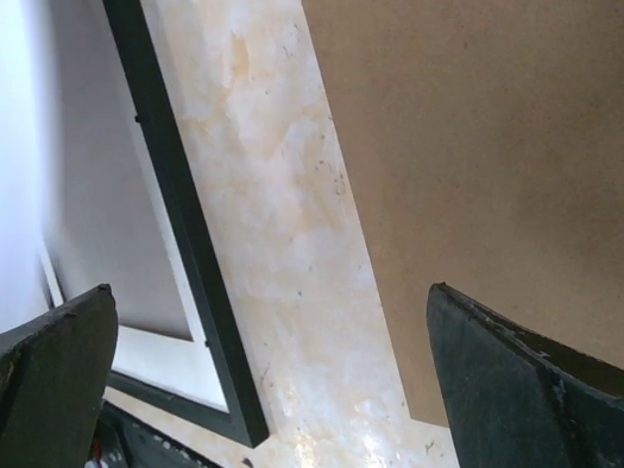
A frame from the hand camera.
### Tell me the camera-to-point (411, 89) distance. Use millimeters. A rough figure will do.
182 mm.

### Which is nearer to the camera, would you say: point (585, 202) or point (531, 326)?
Point (585, 202).

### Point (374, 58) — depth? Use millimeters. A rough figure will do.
188 mm.

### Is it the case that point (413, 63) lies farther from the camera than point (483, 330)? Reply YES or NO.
YES.

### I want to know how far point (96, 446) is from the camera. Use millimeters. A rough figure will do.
596 mm.

